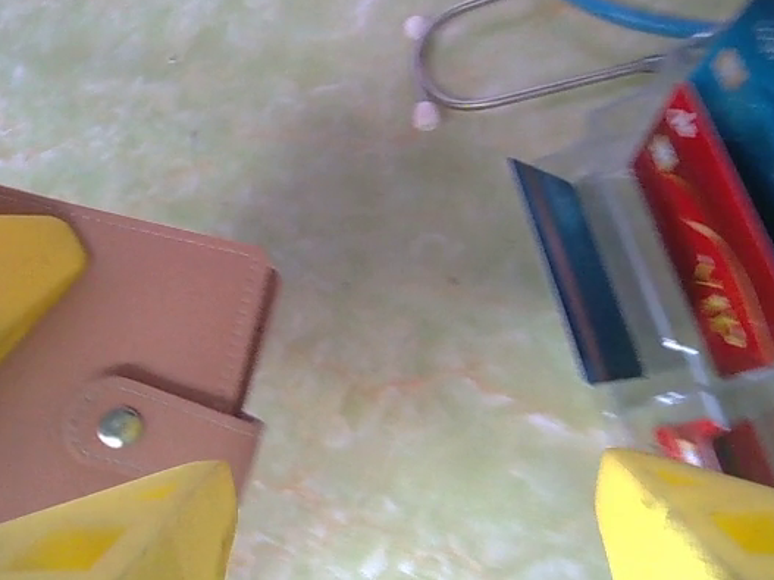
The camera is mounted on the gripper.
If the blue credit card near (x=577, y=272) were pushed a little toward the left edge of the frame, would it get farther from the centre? no
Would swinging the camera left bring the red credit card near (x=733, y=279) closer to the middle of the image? no
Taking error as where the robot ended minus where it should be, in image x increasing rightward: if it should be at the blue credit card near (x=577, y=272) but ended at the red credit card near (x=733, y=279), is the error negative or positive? positive
